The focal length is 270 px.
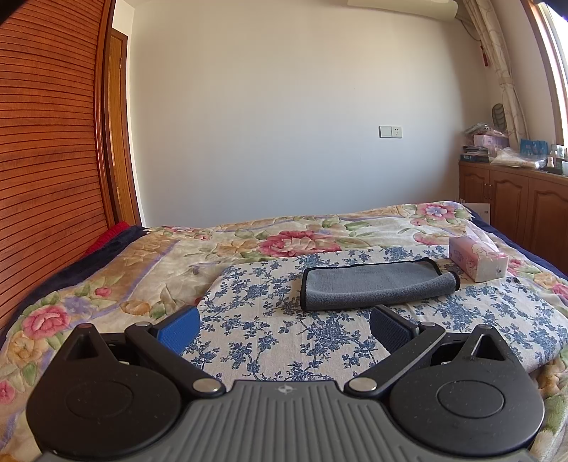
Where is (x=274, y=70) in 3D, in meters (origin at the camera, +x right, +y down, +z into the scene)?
(-0.081, -1.193, 1.507)

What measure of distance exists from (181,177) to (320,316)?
1.697m

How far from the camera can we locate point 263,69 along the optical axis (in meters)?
1.507

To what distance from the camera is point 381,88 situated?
151.8cm

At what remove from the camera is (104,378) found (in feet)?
0.178

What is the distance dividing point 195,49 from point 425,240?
191.5 centimetres

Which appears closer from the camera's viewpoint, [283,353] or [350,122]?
[283,353]

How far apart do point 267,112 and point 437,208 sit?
4.026 feet

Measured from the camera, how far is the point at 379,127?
161.1 centimetres

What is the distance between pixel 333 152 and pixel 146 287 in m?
1.477

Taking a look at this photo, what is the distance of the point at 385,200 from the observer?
5.809 feet

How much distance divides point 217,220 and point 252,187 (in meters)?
0.357

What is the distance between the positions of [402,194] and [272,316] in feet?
5.407

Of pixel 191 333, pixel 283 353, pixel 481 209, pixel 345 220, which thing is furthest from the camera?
pixel 481 209

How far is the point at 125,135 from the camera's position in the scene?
1584 mm

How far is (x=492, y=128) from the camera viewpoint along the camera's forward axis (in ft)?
4.198

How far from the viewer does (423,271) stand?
1.660 feet

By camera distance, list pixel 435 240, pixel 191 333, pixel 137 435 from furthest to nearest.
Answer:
pixel 435 240 → pixel 191 333 → pixel 137 435

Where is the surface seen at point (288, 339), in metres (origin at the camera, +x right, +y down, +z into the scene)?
(0.003, 0.134, 0.364)

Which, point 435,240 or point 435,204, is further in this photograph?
point 435,204

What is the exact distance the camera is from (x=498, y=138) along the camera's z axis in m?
1.250

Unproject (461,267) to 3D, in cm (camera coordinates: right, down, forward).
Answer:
(39.2, 4.7, 49.9)

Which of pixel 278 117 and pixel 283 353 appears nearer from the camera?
pixel 283 353
